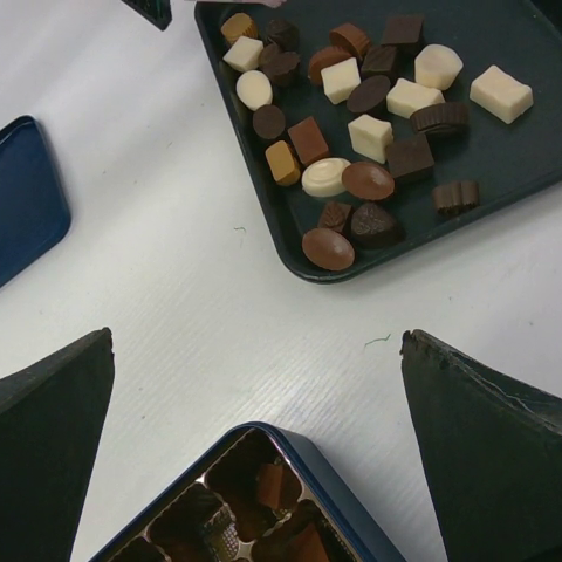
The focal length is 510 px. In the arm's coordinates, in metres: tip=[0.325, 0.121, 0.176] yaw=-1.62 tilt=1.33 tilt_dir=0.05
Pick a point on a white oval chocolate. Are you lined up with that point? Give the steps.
White oval chocolate: at (323, 175)
Where the gripper would land, going straight down: (368, 423)
Error right in the picture ≈ -0.013 m
Error up in the picture ≈ 0.167 m
Picture right, in the arm's axes = (cos(yaw), sin(yaw)) = (cos(-1.62), sin(-1.62)) = (-0.049, -0.999)
Picture up, in the arm's axes = (-sin(yaw), cos(yaw)) = (0.999, -0.049)
Move = error right * picture right + error up * picture up = -0.013 * (-0.049, -0.999) + 0.167 * (0.999, -0.049) = (0.167, 0.005) m
New position = tip + move = (0.325, 0.121) + (0.167, 0.005) = (0.492, 0.126) m
Distance to move = sqrt(0.167^2 + 0.005^2) = 0.167 m
Lined up (within 0.02 m)? 0.167 >= 0.02, so no
